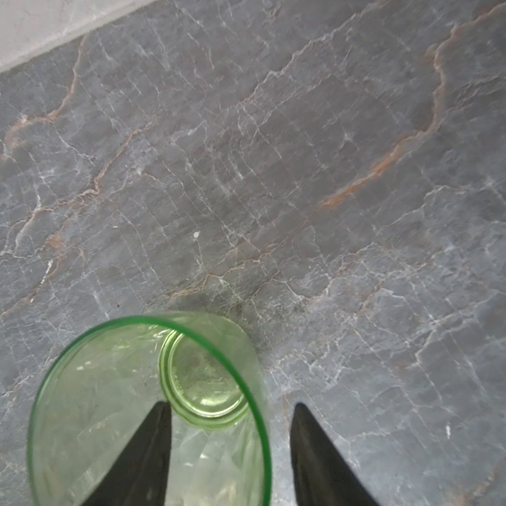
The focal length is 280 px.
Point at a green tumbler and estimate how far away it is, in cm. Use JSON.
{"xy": [184, 359], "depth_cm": 18.2}
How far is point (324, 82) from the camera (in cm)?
17.6
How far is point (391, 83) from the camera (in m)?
0.169
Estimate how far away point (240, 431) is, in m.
0.173
